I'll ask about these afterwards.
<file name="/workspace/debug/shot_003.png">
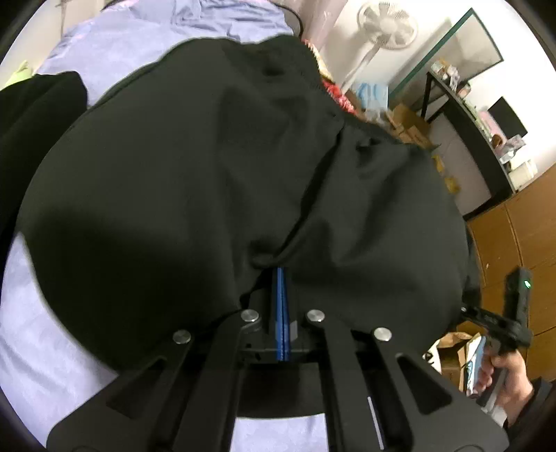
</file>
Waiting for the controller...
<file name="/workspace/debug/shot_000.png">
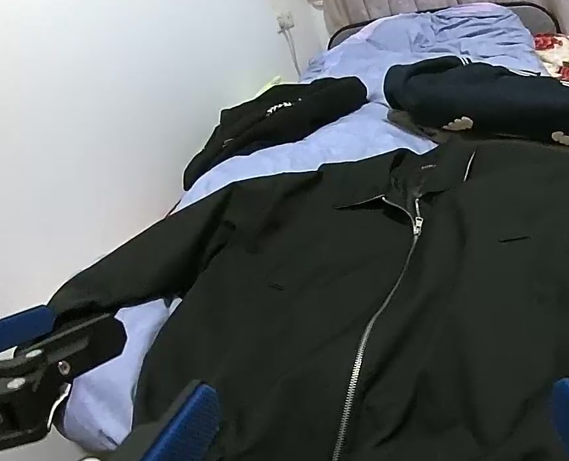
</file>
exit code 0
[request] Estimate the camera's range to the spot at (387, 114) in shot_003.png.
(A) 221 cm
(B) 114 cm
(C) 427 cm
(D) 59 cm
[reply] (B)
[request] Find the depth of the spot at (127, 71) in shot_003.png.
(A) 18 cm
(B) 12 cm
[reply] (A)
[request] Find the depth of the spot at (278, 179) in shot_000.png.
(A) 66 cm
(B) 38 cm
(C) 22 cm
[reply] (A)
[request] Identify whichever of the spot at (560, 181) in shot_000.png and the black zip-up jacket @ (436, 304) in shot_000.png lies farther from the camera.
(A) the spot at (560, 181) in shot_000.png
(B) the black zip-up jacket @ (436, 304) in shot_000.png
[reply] (A)
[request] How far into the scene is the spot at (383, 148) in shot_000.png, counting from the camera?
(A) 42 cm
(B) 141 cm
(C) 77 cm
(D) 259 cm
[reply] (C)
